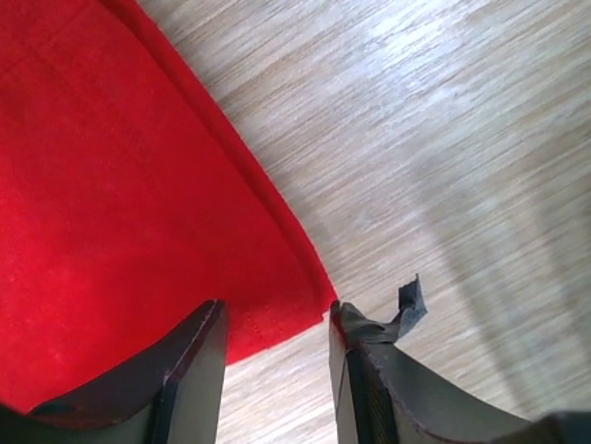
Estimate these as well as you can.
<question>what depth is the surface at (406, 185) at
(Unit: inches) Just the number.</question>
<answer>6.3</answer>
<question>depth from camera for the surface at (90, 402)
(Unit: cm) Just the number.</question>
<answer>7.5</answer>
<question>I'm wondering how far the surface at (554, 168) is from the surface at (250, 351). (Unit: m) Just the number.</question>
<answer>0.110</answer>
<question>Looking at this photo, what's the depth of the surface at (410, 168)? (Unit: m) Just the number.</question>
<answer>0.157</answer>
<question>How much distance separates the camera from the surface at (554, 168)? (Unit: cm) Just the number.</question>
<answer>16.3</answer>
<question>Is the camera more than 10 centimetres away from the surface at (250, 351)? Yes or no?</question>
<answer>Yes</answer>
